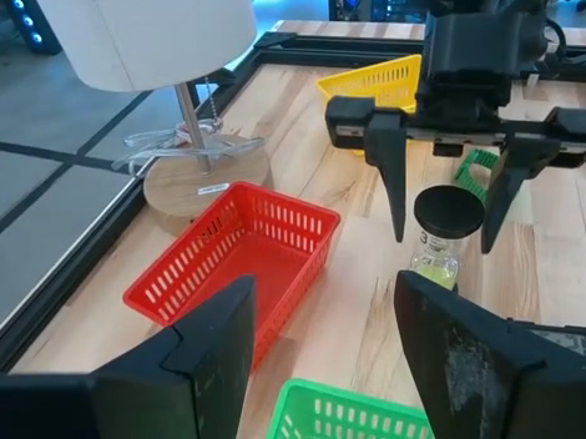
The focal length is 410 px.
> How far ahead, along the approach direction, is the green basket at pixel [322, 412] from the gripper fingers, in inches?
around 3.7 in
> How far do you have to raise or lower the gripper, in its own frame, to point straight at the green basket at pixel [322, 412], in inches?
down by 5.5 in
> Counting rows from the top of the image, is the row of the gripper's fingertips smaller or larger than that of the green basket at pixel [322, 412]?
smaller
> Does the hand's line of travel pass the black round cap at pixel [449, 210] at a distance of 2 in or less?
no
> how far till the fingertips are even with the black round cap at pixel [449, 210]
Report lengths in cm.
around 16.2 cm
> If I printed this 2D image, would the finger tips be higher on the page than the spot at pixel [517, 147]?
no
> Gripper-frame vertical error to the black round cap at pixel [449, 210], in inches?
down by 1.3 in
